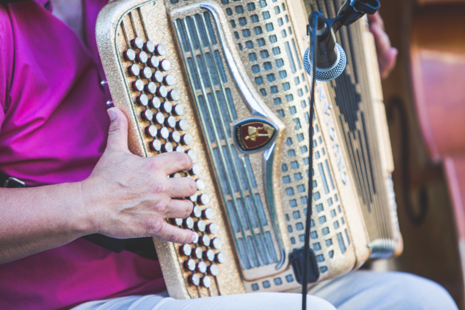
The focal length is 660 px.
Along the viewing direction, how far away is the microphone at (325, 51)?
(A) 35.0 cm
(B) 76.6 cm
(B)

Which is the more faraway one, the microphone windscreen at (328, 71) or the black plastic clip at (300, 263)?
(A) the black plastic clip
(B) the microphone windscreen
(A)

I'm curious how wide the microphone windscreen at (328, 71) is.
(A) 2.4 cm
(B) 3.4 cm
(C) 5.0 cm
(C)

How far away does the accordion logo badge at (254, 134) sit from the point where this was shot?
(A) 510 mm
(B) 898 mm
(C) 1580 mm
(B)

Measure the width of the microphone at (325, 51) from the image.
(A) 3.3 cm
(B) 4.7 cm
(B)

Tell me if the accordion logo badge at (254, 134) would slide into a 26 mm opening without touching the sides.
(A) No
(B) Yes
(A)

